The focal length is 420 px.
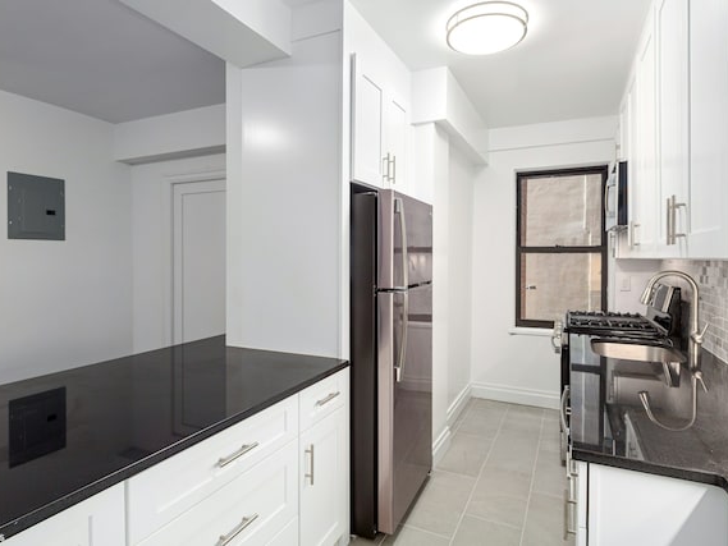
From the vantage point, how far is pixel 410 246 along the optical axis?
208cm

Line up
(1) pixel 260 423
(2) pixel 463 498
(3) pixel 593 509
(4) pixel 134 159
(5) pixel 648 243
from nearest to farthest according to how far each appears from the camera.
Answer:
(3) pixel 593 509 → (1) pixel 260 423 → (5) pixel 648 243 → (2) pixel 463 498 → (4) pixel 134 159

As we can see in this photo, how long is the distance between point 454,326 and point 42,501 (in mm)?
2948

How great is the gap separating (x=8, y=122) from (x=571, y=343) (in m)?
3.92

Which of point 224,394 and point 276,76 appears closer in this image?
point 224,394

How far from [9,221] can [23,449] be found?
2686mm

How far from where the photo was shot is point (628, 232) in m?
2.46

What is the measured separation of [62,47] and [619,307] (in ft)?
13.7

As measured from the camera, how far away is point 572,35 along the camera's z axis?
220cm

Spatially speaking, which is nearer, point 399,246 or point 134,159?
point 399,246

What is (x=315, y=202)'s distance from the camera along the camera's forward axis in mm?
1968

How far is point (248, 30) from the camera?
178 centimetres

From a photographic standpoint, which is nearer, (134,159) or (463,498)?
(463,498)

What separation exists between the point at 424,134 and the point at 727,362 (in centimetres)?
197

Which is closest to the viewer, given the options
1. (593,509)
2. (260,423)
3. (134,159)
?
(593,509)

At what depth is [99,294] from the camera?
3.61 meters

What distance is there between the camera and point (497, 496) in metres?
2.34

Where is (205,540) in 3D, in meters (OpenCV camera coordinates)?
(-0.44, 0.74, 1.18)

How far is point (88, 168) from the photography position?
351 centimetres

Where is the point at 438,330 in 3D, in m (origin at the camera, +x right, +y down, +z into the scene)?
(0.51, 0.39, 2.87)

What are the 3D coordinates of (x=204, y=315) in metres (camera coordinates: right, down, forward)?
(-1.38, 0.36, 3.67)

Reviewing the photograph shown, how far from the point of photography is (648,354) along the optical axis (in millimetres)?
2112

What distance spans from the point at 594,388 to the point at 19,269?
365 cm
